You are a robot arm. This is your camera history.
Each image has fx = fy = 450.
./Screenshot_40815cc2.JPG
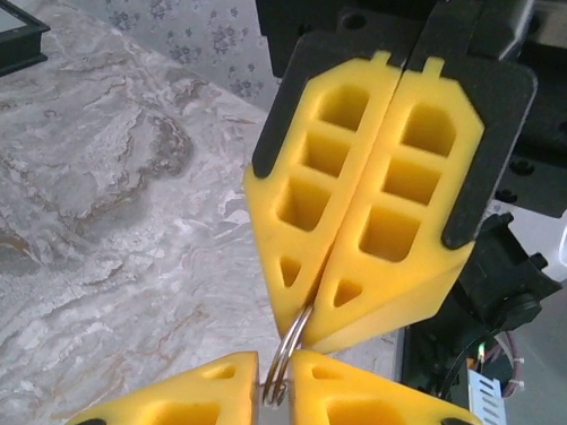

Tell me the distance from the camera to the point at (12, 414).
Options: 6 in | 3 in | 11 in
11 in
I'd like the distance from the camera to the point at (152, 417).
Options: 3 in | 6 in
3 in
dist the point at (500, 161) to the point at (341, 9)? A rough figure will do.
2 in
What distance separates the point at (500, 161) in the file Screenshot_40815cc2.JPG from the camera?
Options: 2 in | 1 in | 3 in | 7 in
3 in
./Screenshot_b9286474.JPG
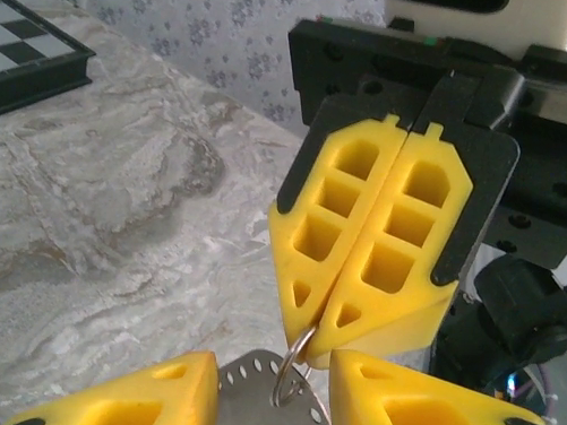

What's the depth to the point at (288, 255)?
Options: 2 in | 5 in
5 in
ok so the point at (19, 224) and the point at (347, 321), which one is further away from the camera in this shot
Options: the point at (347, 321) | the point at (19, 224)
the point at (19, 224)
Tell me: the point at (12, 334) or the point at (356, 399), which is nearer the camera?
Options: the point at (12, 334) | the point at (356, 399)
the point at (356, 399)
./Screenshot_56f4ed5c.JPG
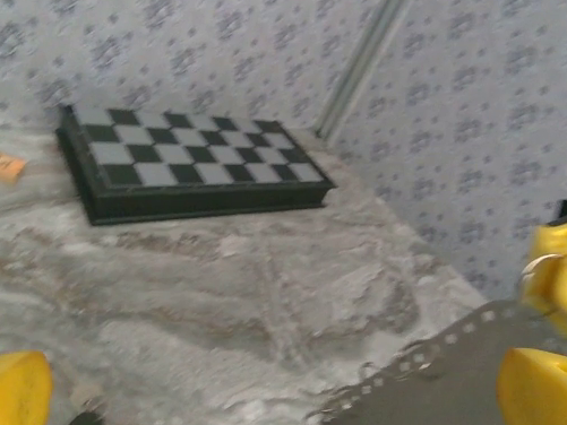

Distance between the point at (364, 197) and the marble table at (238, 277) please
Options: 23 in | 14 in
14 in
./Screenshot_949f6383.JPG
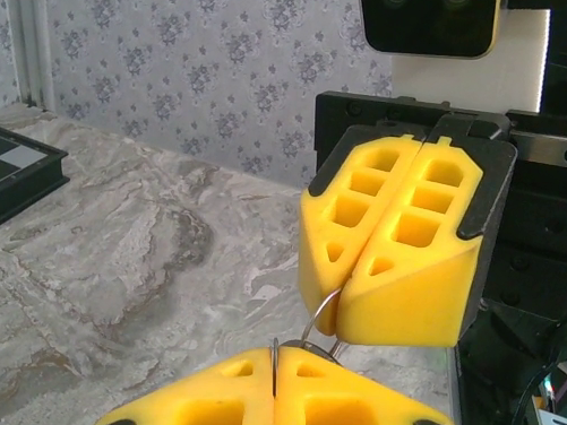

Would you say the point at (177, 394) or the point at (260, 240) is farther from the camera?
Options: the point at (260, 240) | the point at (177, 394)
the point at (260, 240)
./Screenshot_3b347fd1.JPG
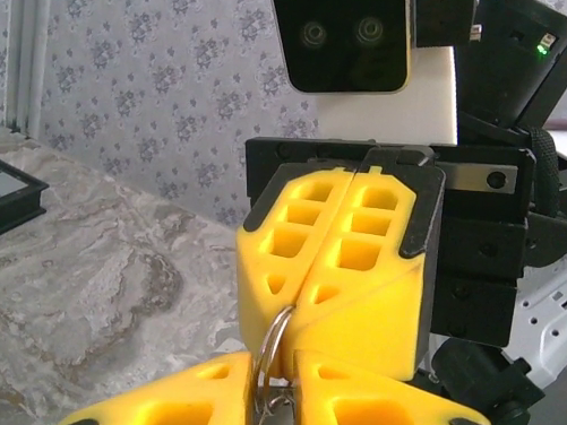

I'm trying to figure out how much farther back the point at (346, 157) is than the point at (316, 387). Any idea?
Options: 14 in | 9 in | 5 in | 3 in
3 in
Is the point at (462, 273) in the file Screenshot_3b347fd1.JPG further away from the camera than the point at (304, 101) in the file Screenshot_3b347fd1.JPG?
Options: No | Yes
No
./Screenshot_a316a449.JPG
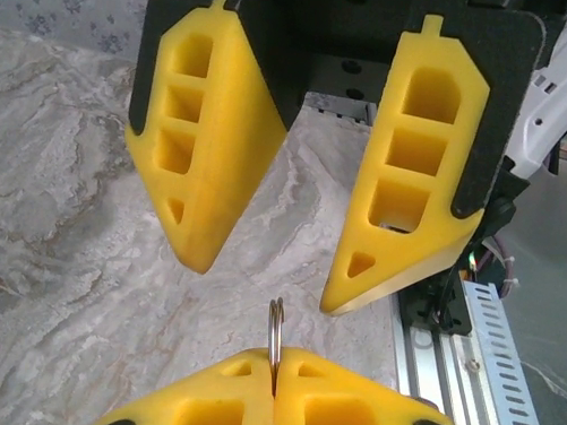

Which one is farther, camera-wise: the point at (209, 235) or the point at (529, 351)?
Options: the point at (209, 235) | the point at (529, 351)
the point at (529, 351)
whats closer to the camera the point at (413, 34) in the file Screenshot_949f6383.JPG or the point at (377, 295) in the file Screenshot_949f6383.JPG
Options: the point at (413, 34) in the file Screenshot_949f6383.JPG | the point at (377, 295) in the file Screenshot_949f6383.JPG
the point at (377, 295) in the file Screenshot_949f6383.JPG
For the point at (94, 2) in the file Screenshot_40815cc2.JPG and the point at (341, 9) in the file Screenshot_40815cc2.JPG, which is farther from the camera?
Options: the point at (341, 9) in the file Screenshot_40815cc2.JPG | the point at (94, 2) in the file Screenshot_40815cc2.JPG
the point at (94, 2) in the file Screenshot_40815cc2.JPG
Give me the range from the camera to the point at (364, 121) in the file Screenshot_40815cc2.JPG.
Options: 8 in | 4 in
4 in
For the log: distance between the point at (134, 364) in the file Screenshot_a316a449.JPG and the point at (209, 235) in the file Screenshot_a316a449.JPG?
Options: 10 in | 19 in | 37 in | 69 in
10 in
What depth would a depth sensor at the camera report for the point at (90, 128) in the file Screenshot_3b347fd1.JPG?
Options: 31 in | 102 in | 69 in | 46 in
31 in
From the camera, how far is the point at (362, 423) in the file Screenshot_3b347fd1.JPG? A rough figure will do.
3 in
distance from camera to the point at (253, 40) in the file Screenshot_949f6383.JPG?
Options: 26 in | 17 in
26 in
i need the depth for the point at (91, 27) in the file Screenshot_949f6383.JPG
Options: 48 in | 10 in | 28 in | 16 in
28 in
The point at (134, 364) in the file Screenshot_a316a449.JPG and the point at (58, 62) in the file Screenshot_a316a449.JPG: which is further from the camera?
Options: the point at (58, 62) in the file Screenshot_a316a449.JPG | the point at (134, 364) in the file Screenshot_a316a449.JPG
the point at (58, 62) in the file Screenshot_a316a449.JPG
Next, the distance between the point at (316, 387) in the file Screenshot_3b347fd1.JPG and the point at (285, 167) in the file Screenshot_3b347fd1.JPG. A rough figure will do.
3 in
